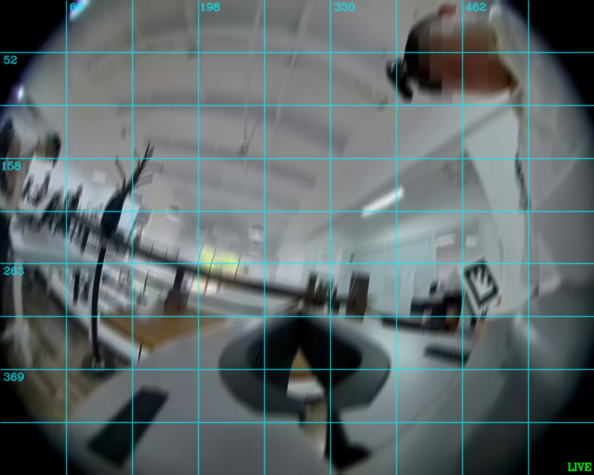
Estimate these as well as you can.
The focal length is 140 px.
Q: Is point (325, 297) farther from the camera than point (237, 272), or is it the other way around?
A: point (237, 272)
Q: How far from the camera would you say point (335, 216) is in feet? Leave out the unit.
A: 7.3
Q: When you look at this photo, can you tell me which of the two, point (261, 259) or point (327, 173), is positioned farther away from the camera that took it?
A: point (261, 259)
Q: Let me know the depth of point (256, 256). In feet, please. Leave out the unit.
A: 24.2
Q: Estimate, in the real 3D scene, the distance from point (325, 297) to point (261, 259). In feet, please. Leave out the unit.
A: 22.0
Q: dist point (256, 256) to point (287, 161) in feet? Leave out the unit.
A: 17.7
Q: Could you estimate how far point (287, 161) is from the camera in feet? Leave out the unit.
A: 10.7
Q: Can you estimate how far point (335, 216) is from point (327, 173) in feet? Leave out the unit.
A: 4.7
